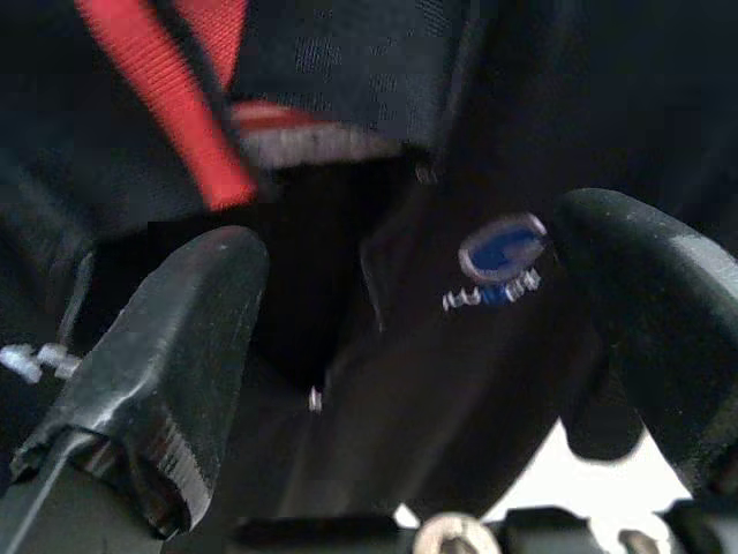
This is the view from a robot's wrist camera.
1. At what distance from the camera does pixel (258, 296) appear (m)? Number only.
0.091
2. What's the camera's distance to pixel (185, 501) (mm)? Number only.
66
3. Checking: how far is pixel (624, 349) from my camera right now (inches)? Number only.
3.2
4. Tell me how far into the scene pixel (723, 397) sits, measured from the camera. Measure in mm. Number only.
61
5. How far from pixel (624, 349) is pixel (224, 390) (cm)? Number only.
6.8
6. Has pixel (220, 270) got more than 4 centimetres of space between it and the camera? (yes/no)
yes
